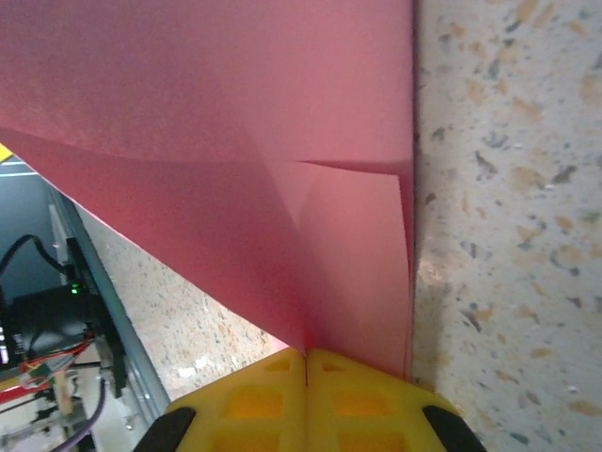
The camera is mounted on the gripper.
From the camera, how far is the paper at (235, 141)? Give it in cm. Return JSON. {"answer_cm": 8.3}
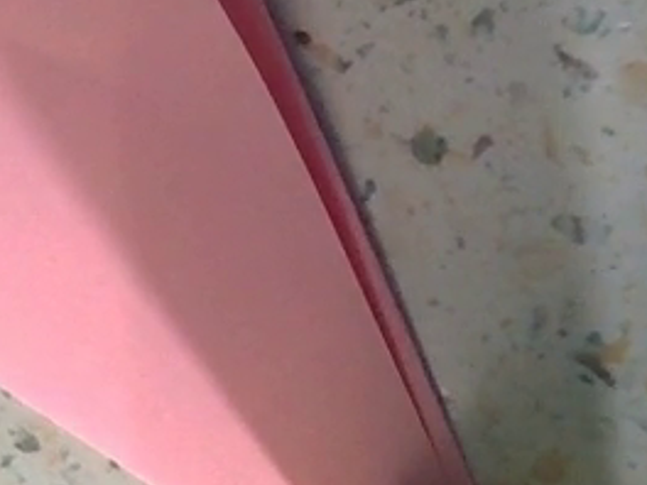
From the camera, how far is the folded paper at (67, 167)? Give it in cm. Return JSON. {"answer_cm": 10.9}
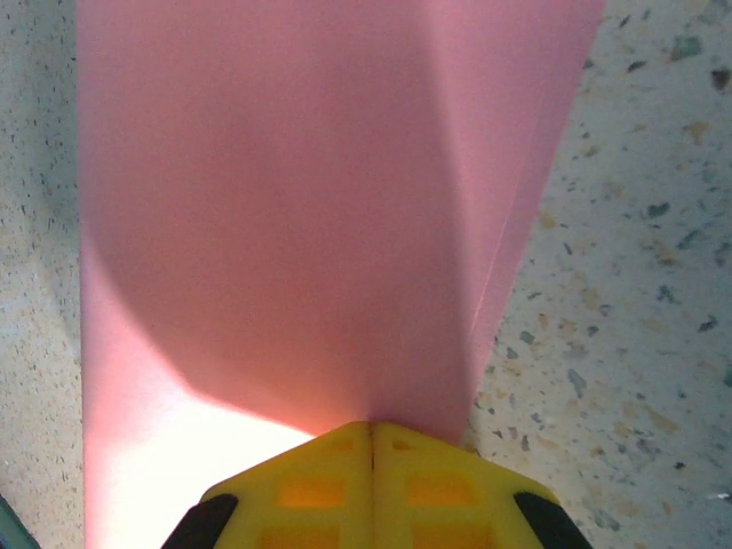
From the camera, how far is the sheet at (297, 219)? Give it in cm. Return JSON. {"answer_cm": 9.4}
